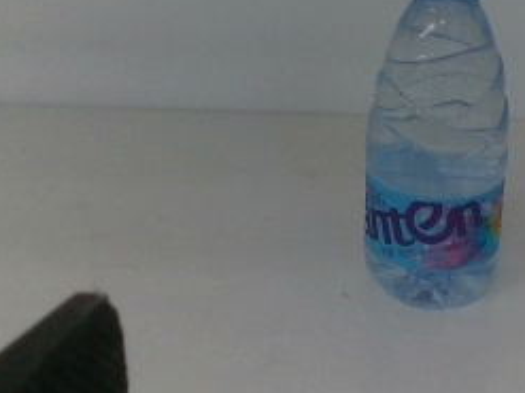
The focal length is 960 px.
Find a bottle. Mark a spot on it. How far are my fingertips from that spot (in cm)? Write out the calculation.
Where the fingertips would meet: pixel (419, 354), depth: about 11.9 cm
Bottle: pixel (432, 132), depth: about 43.2 cm
Forward = object depth - fingertip depth = 43.2 - 11.9 = 31.3 cm
Right of the fingertips: about 2.3 cm
Down from the fingertips: about -1.6 cm
Distance = sqrt(forward^2 + right^2 + down^2) = sqrt(31.3^2 + 2.3^2 + (-1.6)^2) = 31.4 cm
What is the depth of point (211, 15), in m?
0.659
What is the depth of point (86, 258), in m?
0.492
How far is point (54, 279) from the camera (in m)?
0.474
